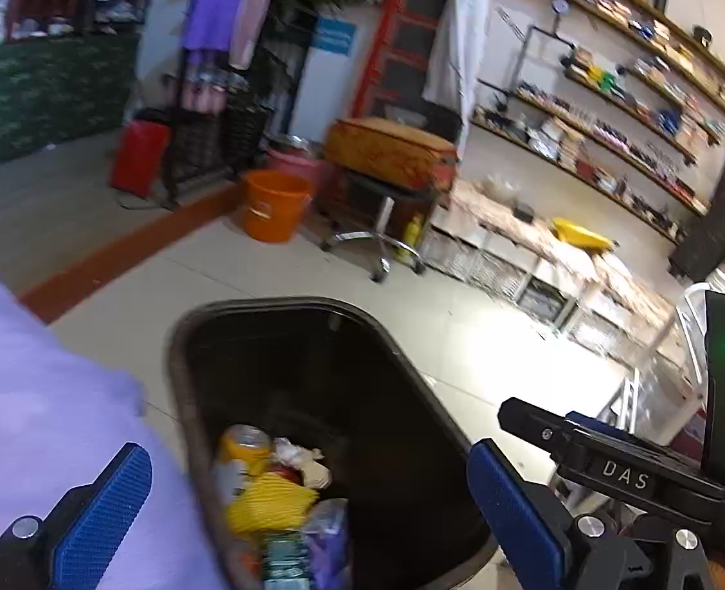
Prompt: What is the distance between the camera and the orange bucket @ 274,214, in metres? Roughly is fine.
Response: 1.63

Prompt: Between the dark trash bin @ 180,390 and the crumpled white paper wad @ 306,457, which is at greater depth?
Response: crumpled white paper wad

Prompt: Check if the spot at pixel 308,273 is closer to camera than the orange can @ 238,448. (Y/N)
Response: N

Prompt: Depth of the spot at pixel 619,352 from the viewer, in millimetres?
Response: 1799

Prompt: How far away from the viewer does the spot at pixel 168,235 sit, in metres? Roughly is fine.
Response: 1.42

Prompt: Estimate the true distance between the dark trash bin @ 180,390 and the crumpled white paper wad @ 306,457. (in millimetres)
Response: 261

